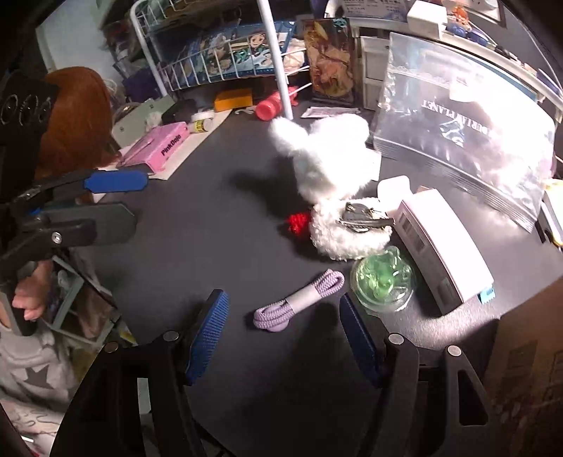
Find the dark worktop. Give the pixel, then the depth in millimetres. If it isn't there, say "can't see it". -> (211, 246), 180 millimetres
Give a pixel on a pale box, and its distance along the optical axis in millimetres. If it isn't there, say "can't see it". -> (443, 246), 110 millimetres
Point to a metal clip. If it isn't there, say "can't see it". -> (362, 216)
